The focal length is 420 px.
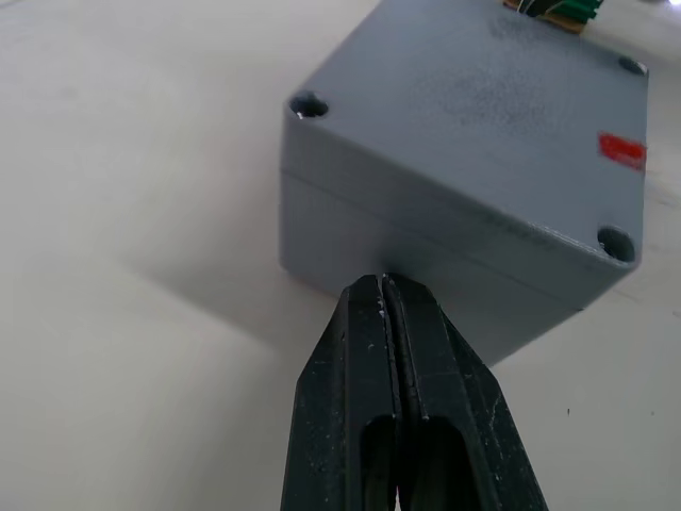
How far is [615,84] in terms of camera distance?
0.337 feet

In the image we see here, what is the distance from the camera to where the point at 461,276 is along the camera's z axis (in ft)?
0.281

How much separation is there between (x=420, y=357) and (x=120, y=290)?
0.287 feet

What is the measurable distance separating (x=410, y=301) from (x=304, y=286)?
0.044 m

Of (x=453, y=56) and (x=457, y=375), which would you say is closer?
(x=457, y=375)

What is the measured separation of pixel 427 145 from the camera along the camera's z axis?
7.7cm

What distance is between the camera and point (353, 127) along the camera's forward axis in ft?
0.250

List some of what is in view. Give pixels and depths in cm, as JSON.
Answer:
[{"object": "lid", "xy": [500, 128], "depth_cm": 8.5}]

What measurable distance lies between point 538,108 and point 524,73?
12mm

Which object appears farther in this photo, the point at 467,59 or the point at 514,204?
the point at 467,59

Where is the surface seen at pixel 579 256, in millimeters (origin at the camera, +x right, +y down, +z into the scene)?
(41, 0, 71)

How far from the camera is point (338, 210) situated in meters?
0.088

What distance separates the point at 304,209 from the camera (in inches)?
3.65

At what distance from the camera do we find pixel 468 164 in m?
0.077

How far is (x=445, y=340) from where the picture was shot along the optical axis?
0.235 feet

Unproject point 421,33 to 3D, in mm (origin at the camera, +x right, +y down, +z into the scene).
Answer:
(19, -53, 99)

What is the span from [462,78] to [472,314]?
5.3 cm
